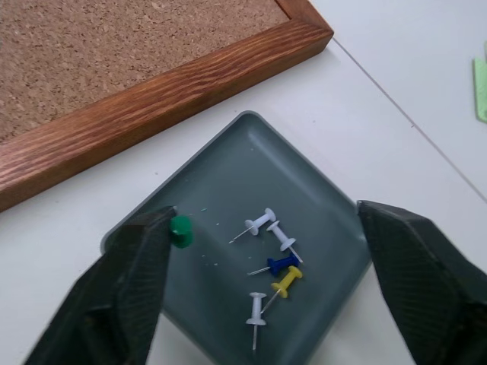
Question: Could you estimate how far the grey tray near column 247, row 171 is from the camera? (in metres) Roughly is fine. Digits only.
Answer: 0.15

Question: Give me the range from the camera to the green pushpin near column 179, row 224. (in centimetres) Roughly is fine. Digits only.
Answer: 10

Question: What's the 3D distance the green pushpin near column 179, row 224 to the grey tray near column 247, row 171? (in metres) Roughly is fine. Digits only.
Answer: 0.06

